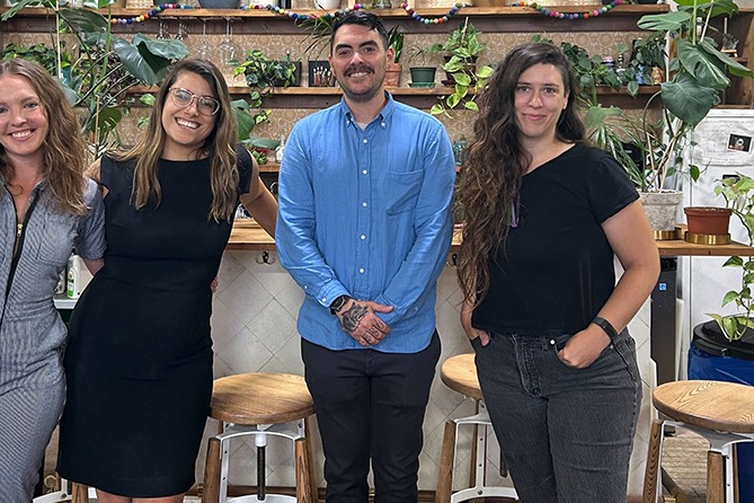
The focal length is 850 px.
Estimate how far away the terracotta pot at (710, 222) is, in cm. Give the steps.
Endpoints: (686, 219), (729, 222)
Physical span ≈ 14.2 cm
Apparent span = sqrt((729 - 686)^2 + (222 - 219)^2) = 43 px
Distance = focal length * physical span / apparent span = 850 * 14.2 / 43 = 280.7 cm
